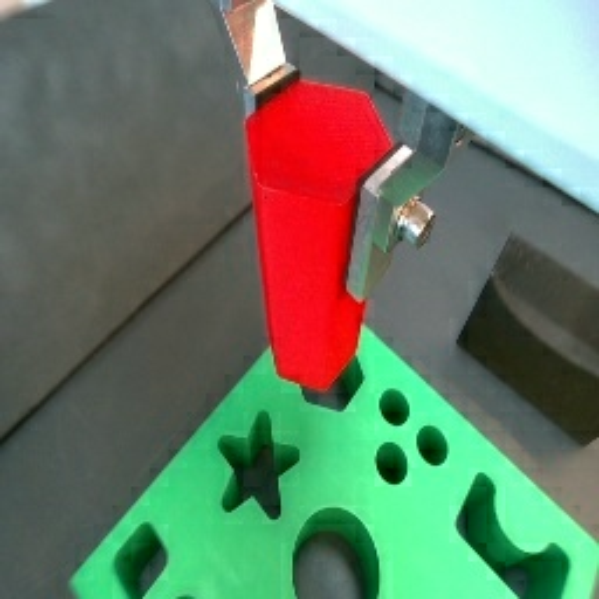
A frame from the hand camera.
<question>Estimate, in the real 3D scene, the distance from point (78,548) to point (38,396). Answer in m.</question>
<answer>I'd say 0.107 metres.</answer>
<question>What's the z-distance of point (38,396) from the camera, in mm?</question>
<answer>About 313 millimetres from the camera.</answer>
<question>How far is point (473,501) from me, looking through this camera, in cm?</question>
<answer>Its depth is about 26.7 centimetres.</answer>
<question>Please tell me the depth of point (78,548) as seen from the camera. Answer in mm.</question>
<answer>Depth: 267 millimetres.</answer>
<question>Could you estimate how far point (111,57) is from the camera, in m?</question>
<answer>About 0.335 metres from the camera.</answer>
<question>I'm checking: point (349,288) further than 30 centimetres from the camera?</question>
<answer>no</answer>
